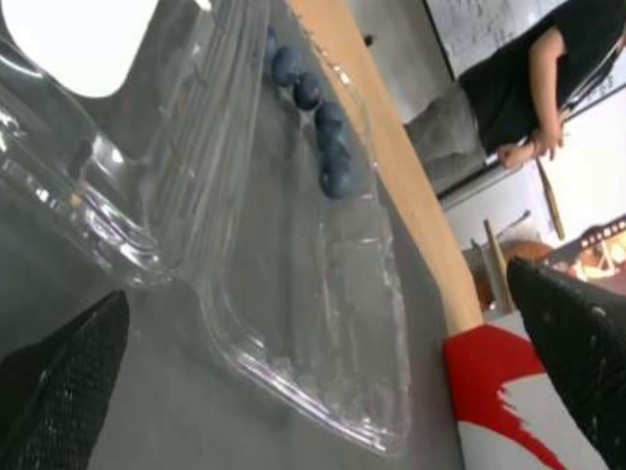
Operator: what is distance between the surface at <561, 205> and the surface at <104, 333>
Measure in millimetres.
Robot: Close to 3462mm.
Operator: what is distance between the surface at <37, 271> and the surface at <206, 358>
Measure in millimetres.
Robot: Close to 64mm.
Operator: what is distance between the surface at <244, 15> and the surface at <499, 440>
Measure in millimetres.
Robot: Close to 337mm.
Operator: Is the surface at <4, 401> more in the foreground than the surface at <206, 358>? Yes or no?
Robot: Yes.
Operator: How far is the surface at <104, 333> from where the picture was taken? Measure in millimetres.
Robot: The camera is 101mm from the surface at <104, 333>.
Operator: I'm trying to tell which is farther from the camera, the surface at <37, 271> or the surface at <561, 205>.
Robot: I think the surface at <561, 205>.
